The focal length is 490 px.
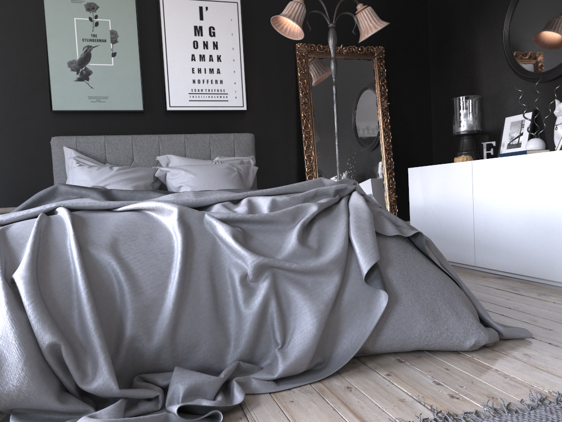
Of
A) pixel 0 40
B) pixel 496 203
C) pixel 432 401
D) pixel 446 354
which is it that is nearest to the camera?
pixel 432 401

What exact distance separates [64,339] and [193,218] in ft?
2.22

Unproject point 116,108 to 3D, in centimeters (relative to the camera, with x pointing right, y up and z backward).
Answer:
(-148, 101, -437)

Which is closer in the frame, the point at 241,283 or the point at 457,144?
the point at 241,283

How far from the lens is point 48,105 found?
425 centimetres

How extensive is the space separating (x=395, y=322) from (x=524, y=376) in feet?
1.63

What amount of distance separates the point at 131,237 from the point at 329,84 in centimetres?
352

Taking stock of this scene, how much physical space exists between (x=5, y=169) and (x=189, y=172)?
163 cm

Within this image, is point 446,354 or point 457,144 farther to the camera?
point 457,144

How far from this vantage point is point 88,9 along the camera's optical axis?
168 inches

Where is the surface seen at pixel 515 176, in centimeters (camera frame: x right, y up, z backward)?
(165, 31, -342)

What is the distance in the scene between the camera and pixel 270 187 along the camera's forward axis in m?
4.88

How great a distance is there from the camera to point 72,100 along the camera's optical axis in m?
4.26

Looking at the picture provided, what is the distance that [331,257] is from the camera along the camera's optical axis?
198cm

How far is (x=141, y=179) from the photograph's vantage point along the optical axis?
12.8ft

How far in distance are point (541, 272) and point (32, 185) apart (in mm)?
4088

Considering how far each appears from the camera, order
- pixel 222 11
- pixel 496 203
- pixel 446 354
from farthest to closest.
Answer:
1. pixel 222 11
2. pixel 496 203
3. pixel 446 354

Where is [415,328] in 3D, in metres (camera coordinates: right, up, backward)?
(0.56, -0.44, -2.01)

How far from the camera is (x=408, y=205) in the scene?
5352 mm

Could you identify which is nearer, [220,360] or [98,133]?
[220,360]

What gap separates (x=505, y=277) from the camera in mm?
3595

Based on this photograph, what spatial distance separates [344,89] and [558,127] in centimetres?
216

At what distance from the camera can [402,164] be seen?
17.4ft
